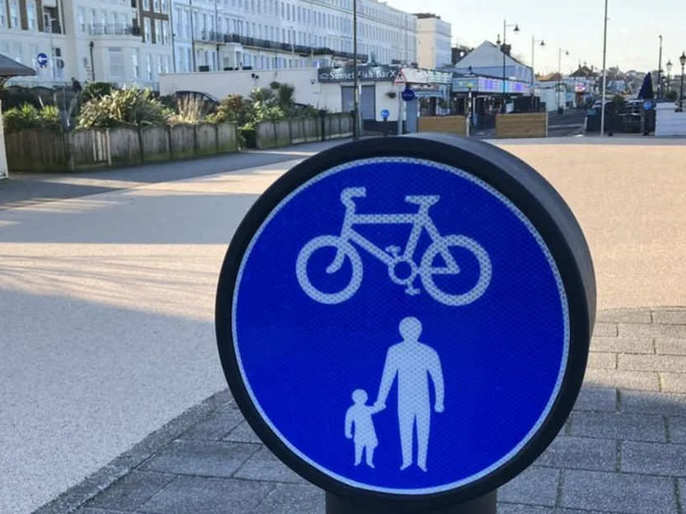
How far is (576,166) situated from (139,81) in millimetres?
53597

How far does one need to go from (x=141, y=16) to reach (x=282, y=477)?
2828 inches

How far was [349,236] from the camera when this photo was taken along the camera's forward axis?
75.0 inches

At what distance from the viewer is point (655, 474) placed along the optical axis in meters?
3.60

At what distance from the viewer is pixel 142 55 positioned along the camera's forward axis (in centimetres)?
6868

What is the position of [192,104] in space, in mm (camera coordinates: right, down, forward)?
(-5674, -5722, 32354)

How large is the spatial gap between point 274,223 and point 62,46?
220 ft

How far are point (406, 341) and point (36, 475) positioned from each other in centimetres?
268

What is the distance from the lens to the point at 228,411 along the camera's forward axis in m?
4.65

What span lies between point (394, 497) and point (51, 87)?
60305 millimetres

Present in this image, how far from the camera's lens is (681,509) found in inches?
130

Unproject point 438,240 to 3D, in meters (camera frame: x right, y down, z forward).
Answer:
(0.20, -0.04, 1.84)

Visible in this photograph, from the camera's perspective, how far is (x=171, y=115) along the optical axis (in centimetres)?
2939

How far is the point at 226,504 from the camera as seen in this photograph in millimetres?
3476

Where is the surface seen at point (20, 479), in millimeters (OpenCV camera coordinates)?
(-1461, 1009, 3903)

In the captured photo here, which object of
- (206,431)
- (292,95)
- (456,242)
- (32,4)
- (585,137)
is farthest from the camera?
(32,4)

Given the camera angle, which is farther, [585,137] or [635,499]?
[585,137]

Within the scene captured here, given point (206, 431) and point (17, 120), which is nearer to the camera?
point (206, 431)

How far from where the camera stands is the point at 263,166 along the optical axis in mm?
24064

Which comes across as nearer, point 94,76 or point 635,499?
point 635,499

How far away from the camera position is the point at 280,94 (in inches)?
1677

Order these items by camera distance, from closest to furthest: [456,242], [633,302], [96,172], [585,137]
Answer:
[456,242] → [633,302] → [96,172] → [585,137]

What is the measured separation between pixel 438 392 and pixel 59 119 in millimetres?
23589
